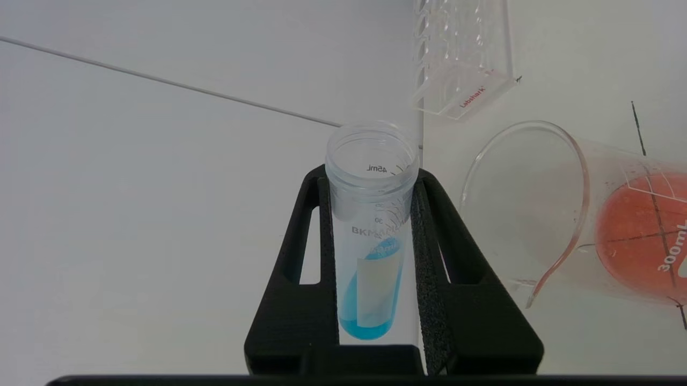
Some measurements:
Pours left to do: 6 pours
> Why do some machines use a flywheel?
A flywheel stores spinning energy and helps keep a machine's speed steady.
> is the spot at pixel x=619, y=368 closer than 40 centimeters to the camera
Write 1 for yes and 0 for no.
1
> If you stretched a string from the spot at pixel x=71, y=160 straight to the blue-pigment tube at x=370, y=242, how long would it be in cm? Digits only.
36.9
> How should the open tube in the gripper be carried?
Keep it upright and move it slowly so the liquid inside doesn't spill.
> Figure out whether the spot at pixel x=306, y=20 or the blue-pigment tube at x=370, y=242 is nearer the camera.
blue-pigment tube at x=370, y=242
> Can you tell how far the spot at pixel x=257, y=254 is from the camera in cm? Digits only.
38.2
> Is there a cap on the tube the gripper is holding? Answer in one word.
No
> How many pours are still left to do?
There are 6 pours left to do.
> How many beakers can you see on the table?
Just one beaker.
